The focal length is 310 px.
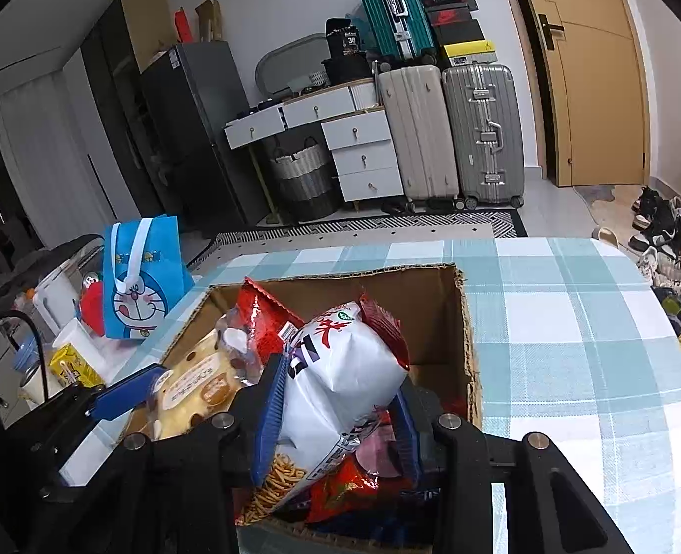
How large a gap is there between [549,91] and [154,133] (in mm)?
3033

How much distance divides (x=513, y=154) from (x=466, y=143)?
0.871ft

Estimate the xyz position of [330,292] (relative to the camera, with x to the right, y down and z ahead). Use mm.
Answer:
(-7, 12, 230)

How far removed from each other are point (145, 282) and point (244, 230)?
71.27 inches

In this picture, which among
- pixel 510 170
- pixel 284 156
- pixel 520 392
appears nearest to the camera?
pixel 520 392

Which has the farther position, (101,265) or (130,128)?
(130,128)

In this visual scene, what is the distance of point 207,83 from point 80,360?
89.65 inches

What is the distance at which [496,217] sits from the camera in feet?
4.865

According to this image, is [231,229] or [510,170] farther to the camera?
[231,229]

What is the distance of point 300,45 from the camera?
2104 mm

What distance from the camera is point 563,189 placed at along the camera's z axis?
1.584 metres

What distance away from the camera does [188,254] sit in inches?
89.17

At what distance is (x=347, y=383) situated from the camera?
3.88 inches

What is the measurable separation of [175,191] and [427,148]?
2.085 meters

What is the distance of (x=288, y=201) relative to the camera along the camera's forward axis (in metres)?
2.065

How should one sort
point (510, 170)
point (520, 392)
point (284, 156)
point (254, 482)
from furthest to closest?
point (284, 156)
point (510, 170)
point (520, 392)
point (254, 482)

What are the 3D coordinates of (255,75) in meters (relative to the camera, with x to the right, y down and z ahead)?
(-0.783, -1.887, 2.308)

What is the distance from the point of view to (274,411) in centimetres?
8.9

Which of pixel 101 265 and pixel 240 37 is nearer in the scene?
pixel 101 265

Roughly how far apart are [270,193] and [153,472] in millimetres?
2336

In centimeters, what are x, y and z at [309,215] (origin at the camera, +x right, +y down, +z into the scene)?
(-21.5, -42.6, 205.9)

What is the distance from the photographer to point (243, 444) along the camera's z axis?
6.8 centimetres

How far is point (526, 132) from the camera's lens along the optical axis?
1.736 m
